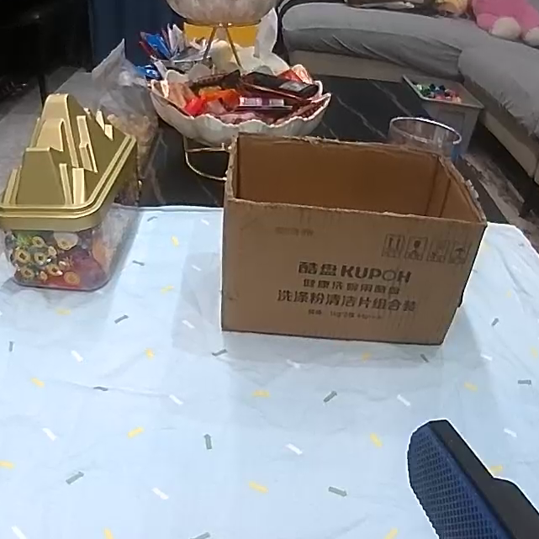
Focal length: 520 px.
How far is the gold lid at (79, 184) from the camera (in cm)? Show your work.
Real span ≈ 10.4 cm
Opposite edges: (23, 156), (111, 200)
Span in the image = √((111 − 23)² + (200 − 156)²) = 98 px
Depth = focal length × real span ÷ span in the image = 520 × 10.4 ÷ 98 = 55.2 cm
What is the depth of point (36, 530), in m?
0.346
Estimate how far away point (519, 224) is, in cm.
141.3
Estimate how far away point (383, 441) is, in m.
0.406
